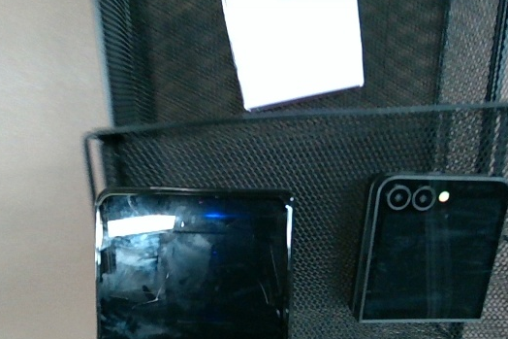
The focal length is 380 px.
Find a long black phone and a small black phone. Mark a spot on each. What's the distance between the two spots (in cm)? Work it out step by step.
Long black phone: at (192, 319), depth ≈ 14.0 cm
Small black phone: at (431, 248), depth ≈ 19.9 cm
Offset across the image ≈ 12.5 cm
Depth offset = 19.9 - 14.0 = 5.9 cm
Distance = √(offset across the image² + depth offset²) = √(12.5² + 5.9²) = 13.8 cm
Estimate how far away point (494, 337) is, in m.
0.260
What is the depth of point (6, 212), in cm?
32.0
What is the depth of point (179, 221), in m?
0.137
